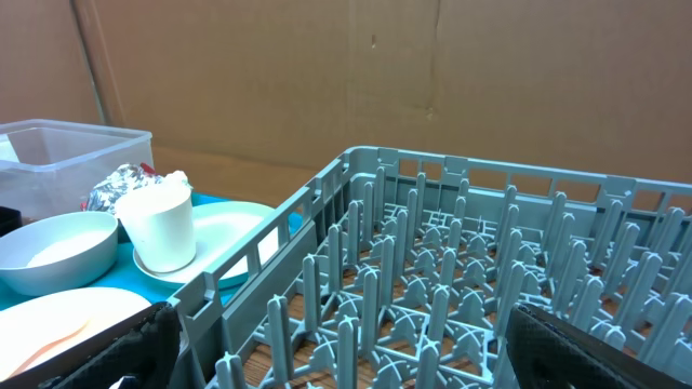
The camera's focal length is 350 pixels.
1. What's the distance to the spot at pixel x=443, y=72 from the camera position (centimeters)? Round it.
Estimated at 55 cm.
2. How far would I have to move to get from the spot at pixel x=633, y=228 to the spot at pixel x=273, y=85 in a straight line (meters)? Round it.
About 0.59 m apart.
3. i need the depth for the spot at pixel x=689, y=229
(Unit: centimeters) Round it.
Depth: 39 cm.
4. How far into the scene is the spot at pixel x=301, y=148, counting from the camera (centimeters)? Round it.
It's about 71 cm away.
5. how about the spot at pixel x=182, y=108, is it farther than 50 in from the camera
No.
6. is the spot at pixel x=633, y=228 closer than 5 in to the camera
No.
